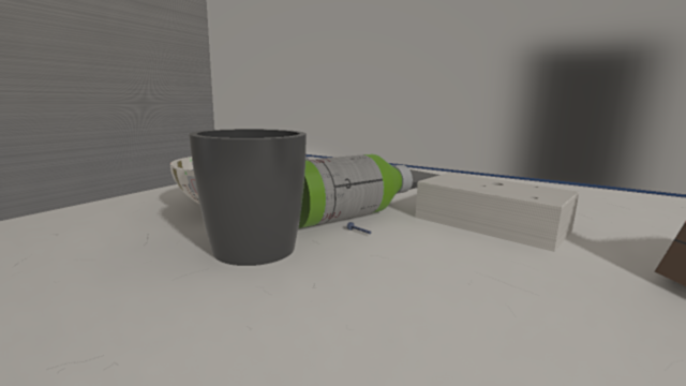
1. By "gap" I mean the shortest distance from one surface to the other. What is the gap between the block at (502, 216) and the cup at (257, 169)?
approx. 13 cm
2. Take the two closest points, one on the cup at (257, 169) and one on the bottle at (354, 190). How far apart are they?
approx. 1 cm
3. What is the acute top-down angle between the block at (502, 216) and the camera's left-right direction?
approx. 41 deg
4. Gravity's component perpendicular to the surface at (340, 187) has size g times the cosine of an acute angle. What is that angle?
approx. 72 deg
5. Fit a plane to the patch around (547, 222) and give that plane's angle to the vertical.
approx. 0 deg
